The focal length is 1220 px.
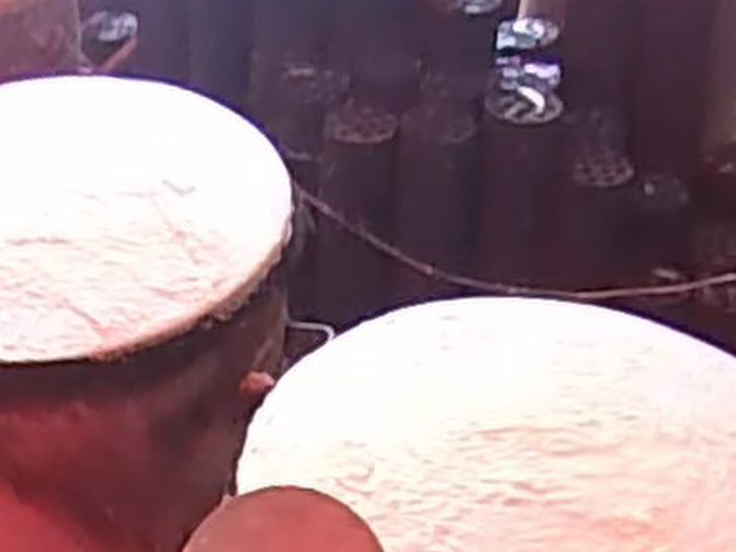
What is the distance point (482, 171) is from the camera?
1811 mm

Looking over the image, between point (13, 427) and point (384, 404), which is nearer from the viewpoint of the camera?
point (384, 404)

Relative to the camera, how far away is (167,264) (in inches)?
35.64

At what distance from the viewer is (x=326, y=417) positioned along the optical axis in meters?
0.781

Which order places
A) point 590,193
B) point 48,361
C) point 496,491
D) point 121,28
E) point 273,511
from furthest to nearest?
point 121,28 > point 590,193 > point 48,361 > point 496,491 > point 273,511

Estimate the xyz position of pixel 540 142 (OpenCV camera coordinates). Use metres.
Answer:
(0.244, -0.193, 1.810)

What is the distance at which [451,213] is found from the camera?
1.868m

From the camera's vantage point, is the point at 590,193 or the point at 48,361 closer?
the point at 48,361

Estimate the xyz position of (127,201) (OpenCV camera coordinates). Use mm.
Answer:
(-196, -61, 977)

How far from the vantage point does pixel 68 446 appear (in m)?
0.890

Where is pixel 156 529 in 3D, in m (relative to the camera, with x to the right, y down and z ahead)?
(-0.171, 0.206, 0.971)

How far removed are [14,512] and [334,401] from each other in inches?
13.13

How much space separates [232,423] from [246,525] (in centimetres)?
43.6

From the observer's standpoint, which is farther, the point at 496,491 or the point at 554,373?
the point at 554,373

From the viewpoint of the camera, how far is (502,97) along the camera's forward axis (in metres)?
1.827

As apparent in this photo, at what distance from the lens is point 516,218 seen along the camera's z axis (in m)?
1.873

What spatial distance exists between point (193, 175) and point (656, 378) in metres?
0.390

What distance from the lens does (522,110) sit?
1.806 m

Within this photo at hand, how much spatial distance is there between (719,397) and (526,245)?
3.523 ft

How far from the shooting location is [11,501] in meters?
0.959

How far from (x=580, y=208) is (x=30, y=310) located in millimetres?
1155

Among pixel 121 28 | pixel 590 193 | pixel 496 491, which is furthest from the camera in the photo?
pixel 121 28

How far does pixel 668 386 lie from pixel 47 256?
17.73 inches
